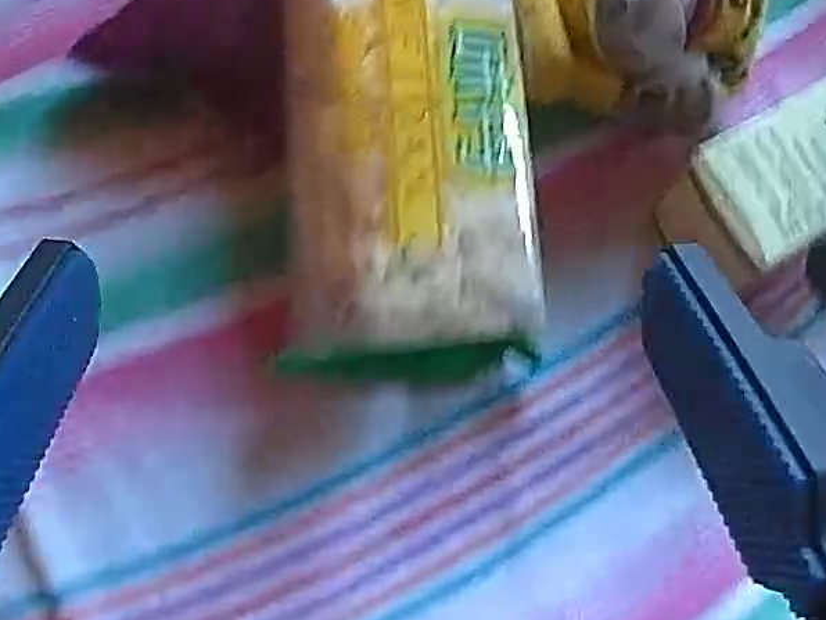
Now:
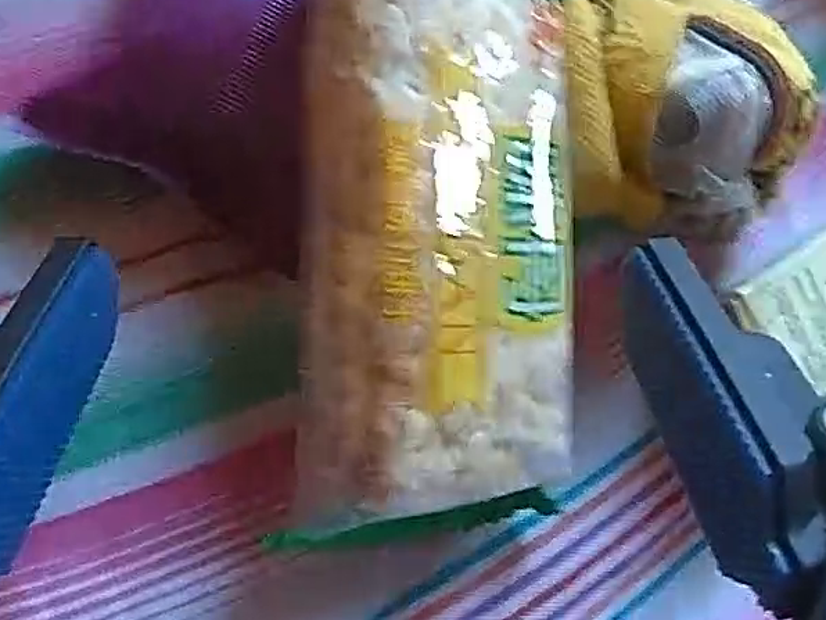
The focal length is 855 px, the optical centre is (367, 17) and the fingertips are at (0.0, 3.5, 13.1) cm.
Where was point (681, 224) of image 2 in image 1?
[640, 104]
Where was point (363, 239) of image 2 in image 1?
[329, 111]
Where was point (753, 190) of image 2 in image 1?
[710, 66]
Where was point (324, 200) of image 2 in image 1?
[298, 90]
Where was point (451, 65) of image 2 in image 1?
out of view
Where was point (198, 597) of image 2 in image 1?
[220, 433]
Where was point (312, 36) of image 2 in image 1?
out of view
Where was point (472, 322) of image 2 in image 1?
[428, 173]
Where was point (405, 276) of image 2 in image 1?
[365, 139]
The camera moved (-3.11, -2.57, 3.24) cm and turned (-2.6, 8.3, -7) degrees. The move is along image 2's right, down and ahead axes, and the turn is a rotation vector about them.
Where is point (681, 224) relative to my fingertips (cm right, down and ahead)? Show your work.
Match in image 1: (640, 104)
Lens distortion: significant, but it mostly cancels in the depth
Corrected for the turn = (640, 104) rotated by (2.6, -8.3, 7) degrees = (498, 87)
Shift in x = 498 - 681 = -183 px
Pixels from centre = 498 - 367 = 131 px
Depth = (focal length · move right - pixels from centre · move ahead) / shift = (855 · (-3.11) - 131 · 3.24) / (-183) = (-2659.05 - 424.44) / (-183) = -3083.49 / (-183) = 16.8 cm
Right of the camera ≈ 6.6 cm
Down from the camera ≈ 4.4 cm
From the fingertips = (right, down, depth) - fingertips = (6.6, 4.4, 16.8) - (0.0, 3.5, 13.1) = (6.6, 0.9, 3.7) cm
Would closing now pinch that exact spot? no
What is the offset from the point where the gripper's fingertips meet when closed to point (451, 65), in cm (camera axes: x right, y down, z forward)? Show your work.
Match in image 1: out of view, so can't triangulate
Depth by eye ≈ 13.5 cm
Right of the camera = (x - centre x) · depth / focal length = (451 - 367) · 13.5 / 855 = 1.3 cm
Down from the camera = (y - centre y) · depth / focal length = (65 - 17) · 13.5 / 855 = 0.8 cm
From the fingertips = (right, down, depth) - fingertips = (1.3, 0.8, 13.5) - (0.0, 3.5, 13.1) = (1.3, -2.7, 0.4) cm
Would closing now pinch that exact spot? no
